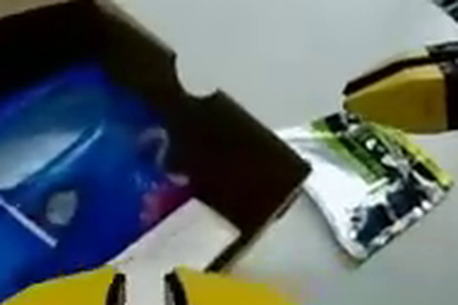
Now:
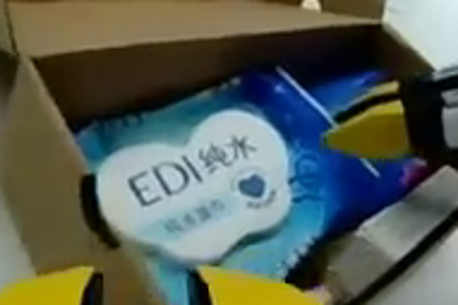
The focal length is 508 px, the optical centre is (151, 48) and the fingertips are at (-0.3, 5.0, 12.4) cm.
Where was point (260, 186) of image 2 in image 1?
out of view
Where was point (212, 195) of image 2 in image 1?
out of view
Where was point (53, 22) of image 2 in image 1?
out of view
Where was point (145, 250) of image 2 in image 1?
out of view
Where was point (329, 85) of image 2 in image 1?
[6, 105]
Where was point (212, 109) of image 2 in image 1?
out of view
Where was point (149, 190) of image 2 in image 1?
out of view
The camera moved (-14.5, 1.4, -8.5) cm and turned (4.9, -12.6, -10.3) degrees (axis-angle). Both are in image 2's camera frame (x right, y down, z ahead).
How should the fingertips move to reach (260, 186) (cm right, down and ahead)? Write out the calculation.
Same point in image 1: out of view, so can't triangulate
Depth by eye ≈ 25.3 cm
Right of the camera ≈ 5.7 cm
Down from the camera ≈ 7.1 cm
Offset = (right, down, depth) − fingertips = (5.7, 7.1, 25.3) − (-0.3, 5.0, 12.4) = (6.0, 2.1, 12.9) cm
Would the fingertips close on that exact spot? no
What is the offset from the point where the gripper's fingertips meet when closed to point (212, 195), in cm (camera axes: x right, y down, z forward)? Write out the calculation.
Same point in image 1: out of view, so can't triangulate
Depth by eye ≈ 24.4 cm
Right of the camera ≈ 3.0 cm
Down from the camera ≈ 7.3 cm
Offset = (right, down, depth) − fingertips = (3.0, 7.3, 24.4) − (-0.3, 5.0, 12.4) = (3.3, 2.3, 12.0) cm
Would the fingertips close on that exact spot? no
